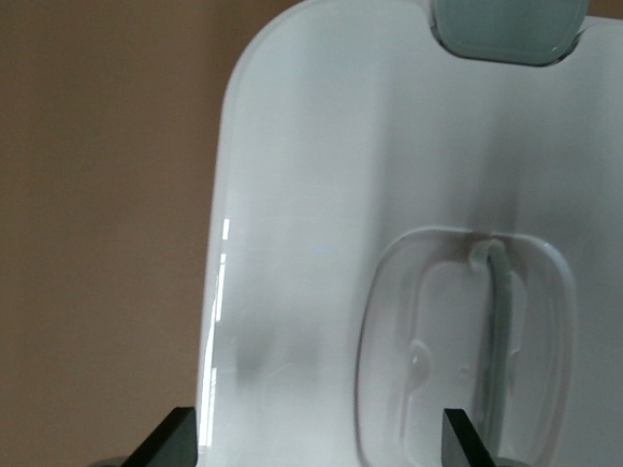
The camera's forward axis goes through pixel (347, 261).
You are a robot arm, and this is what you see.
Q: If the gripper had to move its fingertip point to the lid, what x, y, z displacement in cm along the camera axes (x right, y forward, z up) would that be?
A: (-0.1, 2.2, 9.2)
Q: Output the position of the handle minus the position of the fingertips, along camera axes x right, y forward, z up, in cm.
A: (8.3, 3.2, 2.9)
